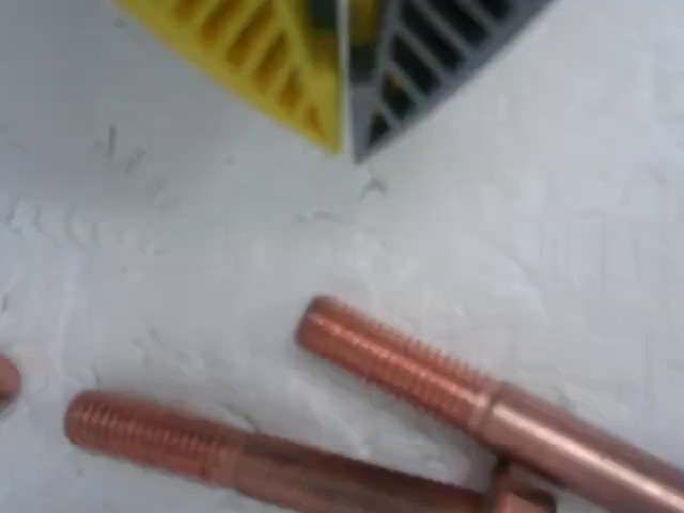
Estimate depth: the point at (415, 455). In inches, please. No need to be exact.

6 inches

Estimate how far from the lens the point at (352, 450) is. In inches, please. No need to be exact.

6 inches

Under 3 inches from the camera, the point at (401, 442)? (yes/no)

No

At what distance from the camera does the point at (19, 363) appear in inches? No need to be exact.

6 inches

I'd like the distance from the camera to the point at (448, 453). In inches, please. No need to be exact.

6 inches

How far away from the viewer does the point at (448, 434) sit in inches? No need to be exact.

6 inches

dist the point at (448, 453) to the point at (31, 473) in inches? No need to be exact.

5 inches

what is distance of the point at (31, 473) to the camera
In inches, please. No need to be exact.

5 inches

